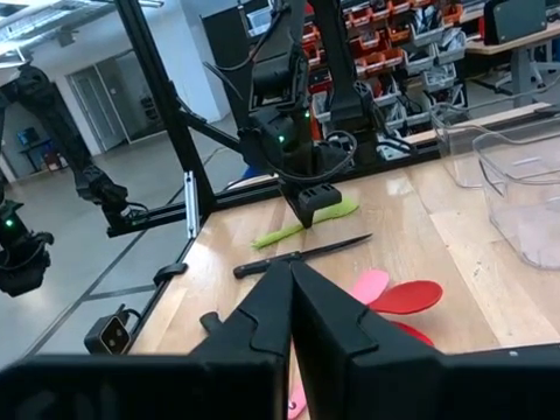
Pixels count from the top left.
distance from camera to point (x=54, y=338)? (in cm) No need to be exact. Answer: Around 214 centimeters.
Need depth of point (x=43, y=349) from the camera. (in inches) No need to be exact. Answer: Somewhere near 82 inches.
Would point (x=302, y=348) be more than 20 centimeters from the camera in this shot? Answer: no
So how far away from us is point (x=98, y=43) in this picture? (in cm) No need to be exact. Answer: Maybe 496 centimeters.
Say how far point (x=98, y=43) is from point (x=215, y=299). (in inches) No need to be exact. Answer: I get 220 inches.
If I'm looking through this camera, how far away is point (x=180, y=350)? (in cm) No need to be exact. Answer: About 46 centimeters from the camera.
